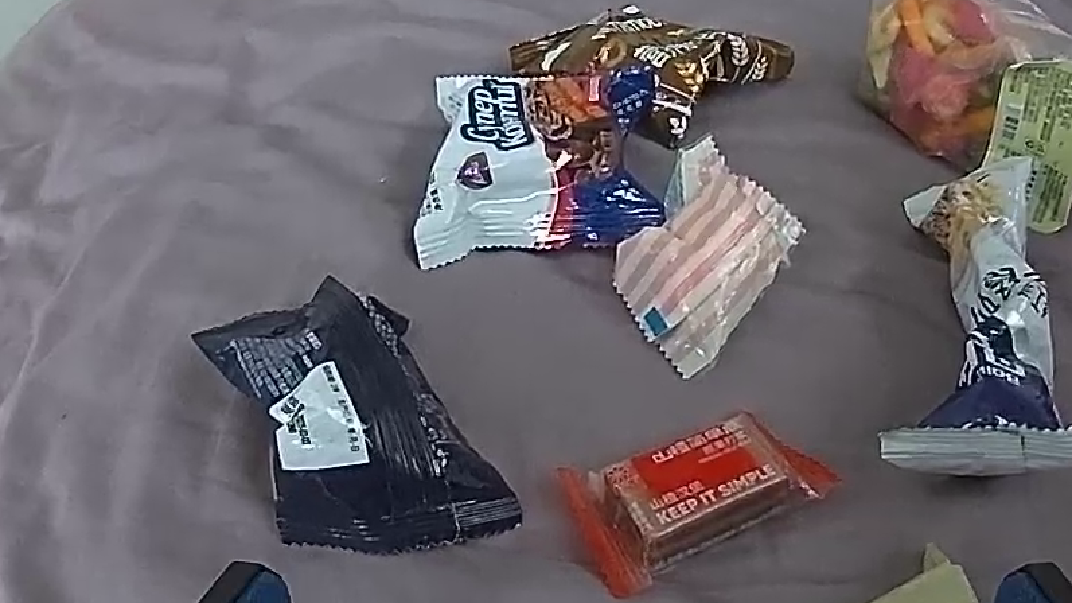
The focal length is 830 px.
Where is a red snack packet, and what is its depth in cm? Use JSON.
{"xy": [643, 513], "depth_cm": 18.2}
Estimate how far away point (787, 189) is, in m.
0.28
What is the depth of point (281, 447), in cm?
16.4
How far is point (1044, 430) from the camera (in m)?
0.18
